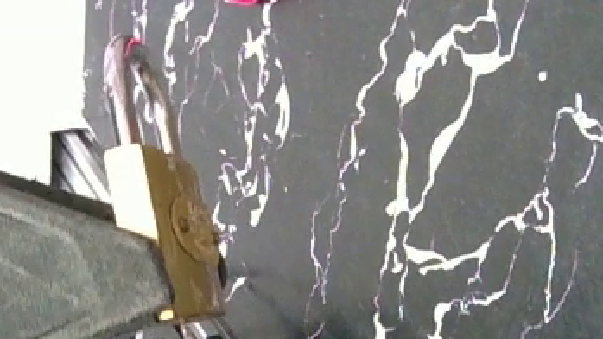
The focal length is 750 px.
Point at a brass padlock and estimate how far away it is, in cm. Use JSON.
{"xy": [158, 201], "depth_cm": 13.0}
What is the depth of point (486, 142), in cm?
24.4
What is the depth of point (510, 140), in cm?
23.5
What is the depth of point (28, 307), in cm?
12.5
